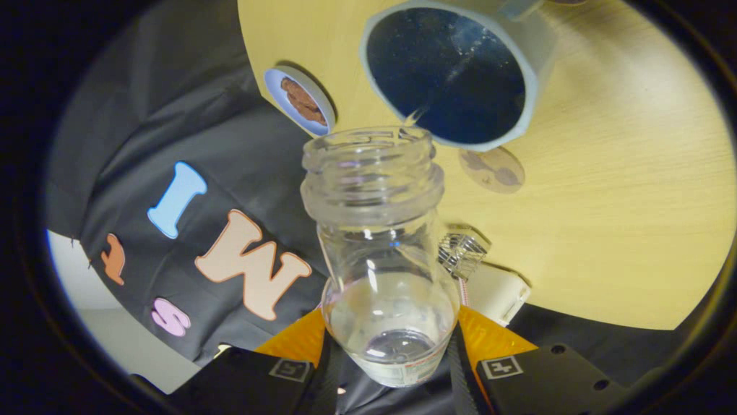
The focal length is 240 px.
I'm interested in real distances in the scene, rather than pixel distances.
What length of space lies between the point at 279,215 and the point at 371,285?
72.3cm

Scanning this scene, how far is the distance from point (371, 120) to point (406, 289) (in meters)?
0.32

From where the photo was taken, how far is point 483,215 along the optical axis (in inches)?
13.03

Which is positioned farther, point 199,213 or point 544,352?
point 199,213

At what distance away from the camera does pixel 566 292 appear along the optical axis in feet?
0.97

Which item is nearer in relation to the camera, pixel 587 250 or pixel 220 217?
pixel 587 250

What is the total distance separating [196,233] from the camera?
688 millimetres

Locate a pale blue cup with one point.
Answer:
[457,69]

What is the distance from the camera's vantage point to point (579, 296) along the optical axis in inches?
10.64

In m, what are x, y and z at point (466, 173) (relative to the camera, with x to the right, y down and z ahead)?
(0.128, -0.052, 0.290)

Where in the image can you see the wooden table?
(618, 181)

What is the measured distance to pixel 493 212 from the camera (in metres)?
0.30

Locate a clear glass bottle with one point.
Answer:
(383, 246)

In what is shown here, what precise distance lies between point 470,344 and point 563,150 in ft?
0.66

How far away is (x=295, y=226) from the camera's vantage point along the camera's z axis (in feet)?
2.48

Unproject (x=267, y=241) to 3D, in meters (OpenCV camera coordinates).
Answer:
(-0.340, 0.125, 0.737)

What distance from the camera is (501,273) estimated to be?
0.40 meters

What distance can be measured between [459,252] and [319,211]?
0.38 m

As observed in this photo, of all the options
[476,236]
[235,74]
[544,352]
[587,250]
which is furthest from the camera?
[235,74]

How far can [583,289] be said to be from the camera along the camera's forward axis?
253mm

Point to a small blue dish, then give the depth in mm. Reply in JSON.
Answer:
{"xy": [300, 100], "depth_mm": 416}
